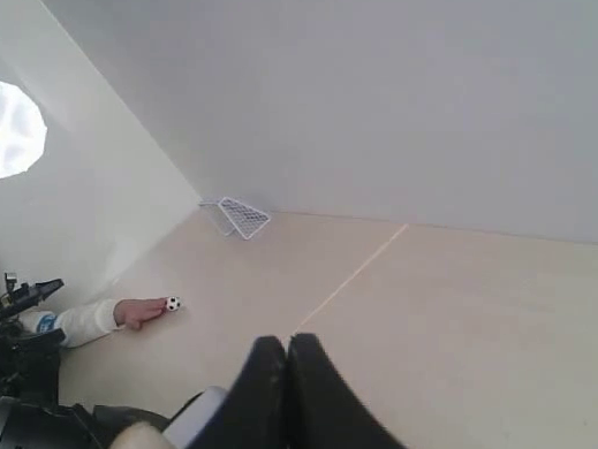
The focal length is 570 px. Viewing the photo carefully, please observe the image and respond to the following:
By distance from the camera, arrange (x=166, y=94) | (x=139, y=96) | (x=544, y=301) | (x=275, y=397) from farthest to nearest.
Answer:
1. (x=139, y=96)
2. (x=166, y=94)
3. (x=544, y=301)
4. (x=275, y=397)

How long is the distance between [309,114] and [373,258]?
259 mm

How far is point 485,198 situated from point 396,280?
176 millimetres

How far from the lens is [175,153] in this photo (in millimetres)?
1921

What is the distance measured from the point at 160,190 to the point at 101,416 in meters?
1.715

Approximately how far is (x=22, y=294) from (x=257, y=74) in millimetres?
1046

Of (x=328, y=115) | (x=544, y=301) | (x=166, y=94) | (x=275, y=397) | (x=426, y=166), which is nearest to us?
(x=275, y=397)

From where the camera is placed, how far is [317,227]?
1.190 metres

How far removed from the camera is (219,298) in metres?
1.192

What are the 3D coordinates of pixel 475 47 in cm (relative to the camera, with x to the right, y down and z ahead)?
(17.1, -17.2, 56.0)

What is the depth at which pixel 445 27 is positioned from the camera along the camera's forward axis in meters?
0.572

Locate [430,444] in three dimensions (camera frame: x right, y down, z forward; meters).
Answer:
(0.122, 0.205, 0.539)

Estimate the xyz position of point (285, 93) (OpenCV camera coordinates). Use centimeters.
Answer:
(-2.4, -22.2, 96.0)

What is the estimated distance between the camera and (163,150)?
6.634ft

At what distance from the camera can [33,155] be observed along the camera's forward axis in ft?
6.079

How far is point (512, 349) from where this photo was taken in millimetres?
577

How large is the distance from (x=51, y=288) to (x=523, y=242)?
1385 mm

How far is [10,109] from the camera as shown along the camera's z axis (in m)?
1.813

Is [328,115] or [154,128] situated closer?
[328,115]

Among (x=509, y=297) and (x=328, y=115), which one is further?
(x=328, y=115)

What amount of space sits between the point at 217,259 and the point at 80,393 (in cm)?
43.7

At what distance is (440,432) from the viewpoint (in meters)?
0.543

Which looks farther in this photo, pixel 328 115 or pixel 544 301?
pixel 328 115
